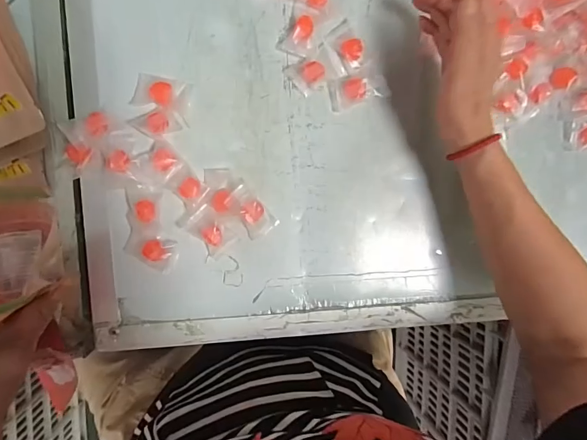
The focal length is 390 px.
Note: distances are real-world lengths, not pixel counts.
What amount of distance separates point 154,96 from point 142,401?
1.182ft

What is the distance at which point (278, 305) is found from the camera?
401 mm

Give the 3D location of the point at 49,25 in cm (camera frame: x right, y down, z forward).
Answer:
(-23.3, -18.6, 36.8)

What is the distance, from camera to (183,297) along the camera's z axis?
1.278ft

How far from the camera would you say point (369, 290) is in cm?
41.2

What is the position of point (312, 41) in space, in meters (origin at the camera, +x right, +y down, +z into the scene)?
(0.018, -0.175, 0.387)

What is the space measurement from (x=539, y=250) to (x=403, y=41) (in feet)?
0.774

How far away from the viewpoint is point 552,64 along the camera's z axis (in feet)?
1.360

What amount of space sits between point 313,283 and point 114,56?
29.6 cm

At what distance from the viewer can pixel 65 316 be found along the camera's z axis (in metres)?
0.377

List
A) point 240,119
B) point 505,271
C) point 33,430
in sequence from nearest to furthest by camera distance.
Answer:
point 505,271 → point 240,119 → point 33,430

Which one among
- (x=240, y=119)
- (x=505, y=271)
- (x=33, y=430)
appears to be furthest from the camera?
(x=33, y=430)

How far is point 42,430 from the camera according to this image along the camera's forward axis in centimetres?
86.6

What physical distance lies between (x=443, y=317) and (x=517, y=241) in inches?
4.87

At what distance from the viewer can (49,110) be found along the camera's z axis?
1.212 ft

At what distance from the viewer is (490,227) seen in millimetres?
354

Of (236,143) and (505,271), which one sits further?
(236,143)

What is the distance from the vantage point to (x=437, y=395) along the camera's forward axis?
3.088 ft

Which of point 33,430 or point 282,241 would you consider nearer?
point 282,241

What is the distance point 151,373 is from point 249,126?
12.83 inches

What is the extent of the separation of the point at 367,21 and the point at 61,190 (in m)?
0.347

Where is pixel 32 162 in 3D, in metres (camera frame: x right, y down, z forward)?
(-0.250, -0.055, 0.367)

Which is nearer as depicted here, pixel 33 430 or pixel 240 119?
pixel 240 119
